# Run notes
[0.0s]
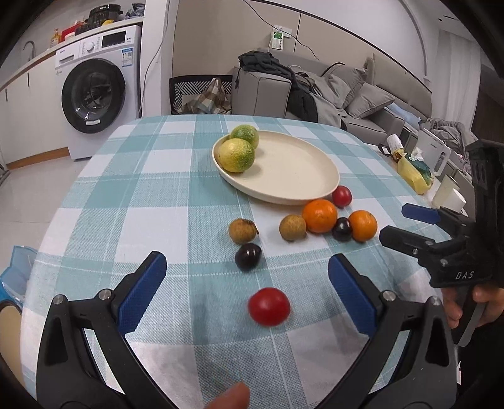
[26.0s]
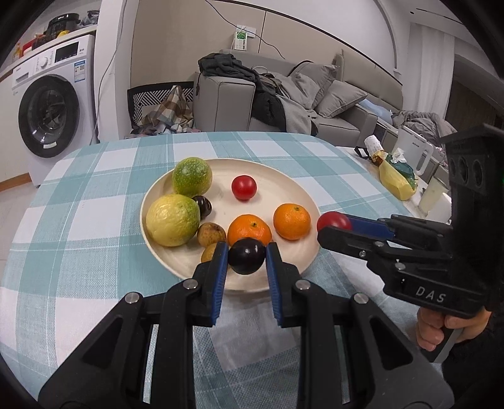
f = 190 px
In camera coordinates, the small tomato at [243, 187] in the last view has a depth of 22.5 centimeters.
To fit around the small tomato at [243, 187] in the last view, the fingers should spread 3.0 centimeters.
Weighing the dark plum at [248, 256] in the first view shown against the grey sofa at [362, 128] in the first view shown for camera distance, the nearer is the dark plum.
